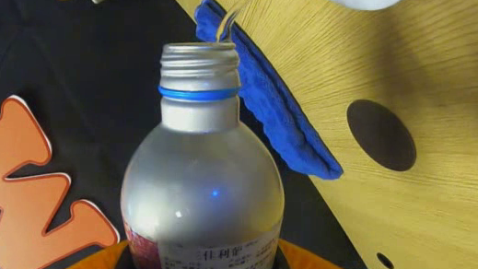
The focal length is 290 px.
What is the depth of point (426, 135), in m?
0.167
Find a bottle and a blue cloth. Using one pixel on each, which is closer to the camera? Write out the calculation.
Bottle: at (204, 188), depth ≈ 8.5 cm
Blue cloth: at (294, 137), depth ≈ 36.8 cm
Compare the depths: 8.5 < 36.8
Closer: bottle
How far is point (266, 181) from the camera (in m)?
0.093
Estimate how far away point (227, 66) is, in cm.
8.7
